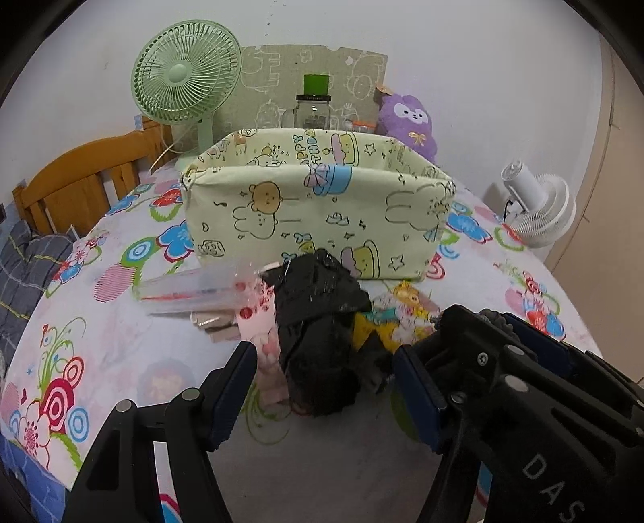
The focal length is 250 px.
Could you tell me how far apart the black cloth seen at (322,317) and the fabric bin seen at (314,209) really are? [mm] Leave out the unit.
74
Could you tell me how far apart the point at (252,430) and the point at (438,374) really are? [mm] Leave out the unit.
103
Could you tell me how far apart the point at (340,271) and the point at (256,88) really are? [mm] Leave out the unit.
586
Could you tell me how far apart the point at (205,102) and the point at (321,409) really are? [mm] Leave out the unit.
476
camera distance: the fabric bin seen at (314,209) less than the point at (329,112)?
Yes
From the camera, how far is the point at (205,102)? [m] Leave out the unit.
0.314
